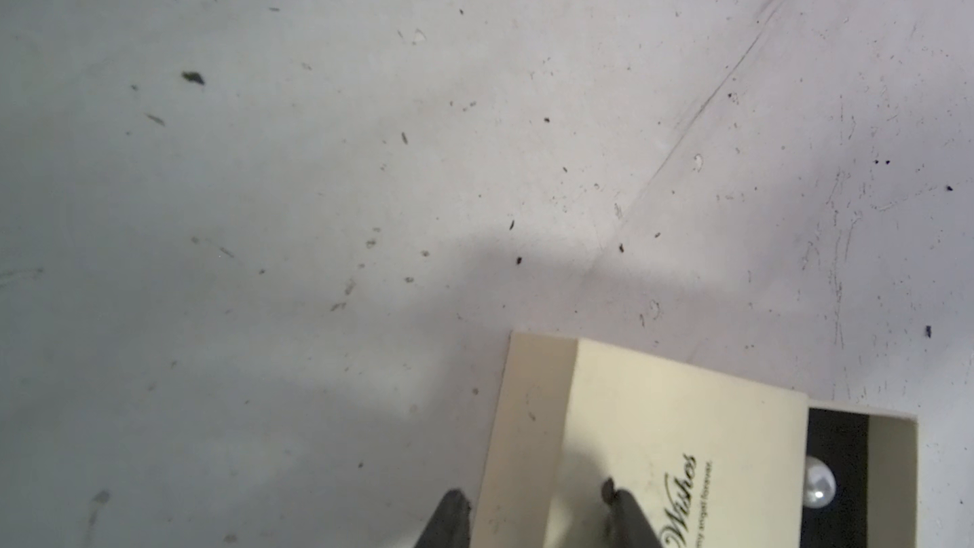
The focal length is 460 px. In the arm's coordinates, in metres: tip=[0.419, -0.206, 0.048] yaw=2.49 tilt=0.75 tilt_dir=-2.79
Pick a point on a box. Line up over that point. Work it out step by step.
Box: at (696, 437)
Going straight down, the gripper lands at: (543, 516)
Error right in the image ≈ 0.037 m
Error up in the image ≈ 0.012 m
Image right, in the arm's axes = (cos(yaw), sin(yaw)) = (cos(2.49), sin(2.49)) = (-0.795, 0.606)
Image up, in the arm's axes = (-sin(yaw), cos(yaw)) = (-0.606, -0.795)
Move = error right × image right + error up × image up = 0.037 × (-0.795, 0.606) + 0.012 × (-0.606, -0.795) = (-0.037, 0.013) m
New position = tip + move = (0.419, -0.206) + (-0.037, 0.013) = (0.382, -0.193) m
Distance to move = √((-0.037)² + 0.013²) = 0.039 m
Lined up before the move (within 0.02 m)? 0.039 ≥ 0.02, so no
